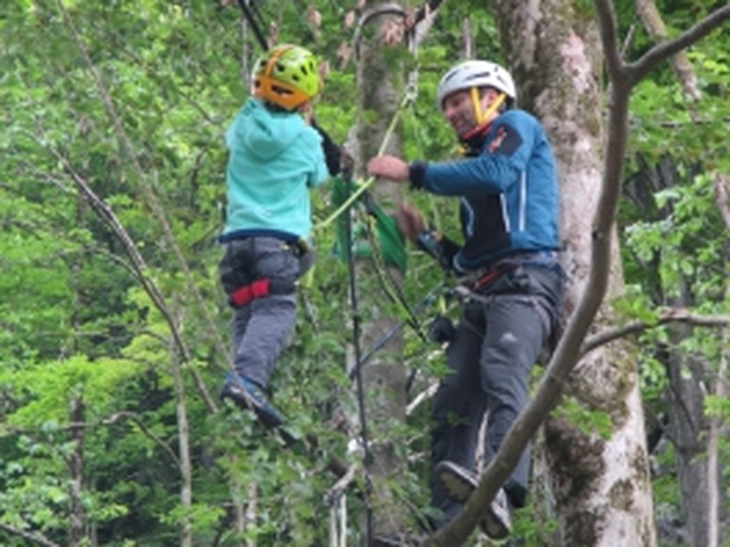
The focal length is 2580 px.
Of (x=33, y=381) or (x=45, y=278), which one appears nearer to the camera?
(x=33, y=381)

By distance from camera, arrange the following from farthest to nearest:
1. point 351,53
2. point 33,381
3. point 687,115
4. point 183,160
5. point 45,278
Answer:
point 45,278
point 33,381
point 183,160
point 687,115
point 351,53

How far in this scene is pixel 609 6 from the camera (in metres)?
5.74

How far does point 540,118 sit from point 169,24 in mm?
2972

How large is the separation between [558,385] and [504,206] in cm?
195

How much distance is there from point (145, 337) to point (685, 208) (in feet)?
44.2

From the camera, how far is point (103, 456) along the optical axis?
46719 millimetres

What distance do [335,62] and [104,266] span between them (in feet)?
117

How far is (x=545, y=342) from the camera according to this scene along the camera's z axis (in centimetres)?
952

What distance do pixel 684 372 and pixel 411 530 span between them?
15010 mm

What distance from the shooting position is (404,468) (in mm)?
9703

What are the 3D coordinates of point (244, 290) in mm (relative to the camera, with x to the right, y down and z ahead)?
(-454, 63, 9750)

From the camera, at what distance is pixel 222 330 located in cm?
1004

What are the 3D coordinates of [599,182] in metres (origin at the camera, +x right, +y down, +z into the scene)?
(0.93, -0.36, 10.24)

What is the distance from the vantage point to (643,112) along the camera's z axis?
1487 centimetres

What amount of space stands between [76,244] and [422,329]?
72.0ft

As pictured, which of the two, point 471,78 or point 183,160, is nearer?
point 471,78

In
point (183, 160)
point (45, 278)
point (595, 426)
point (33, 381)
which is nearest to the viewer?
point (595, 426)

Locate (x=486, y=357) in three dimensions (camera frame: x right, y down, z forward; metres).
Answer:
(0.43, 0.30, 9.11)

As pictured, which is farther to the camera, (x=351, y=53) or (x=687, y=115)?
(x=687, y=115)

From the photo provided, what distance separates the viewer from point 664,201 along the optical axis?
63.3ft

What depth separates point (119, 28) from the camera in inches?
478

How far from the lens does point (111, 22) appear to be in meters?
12.0
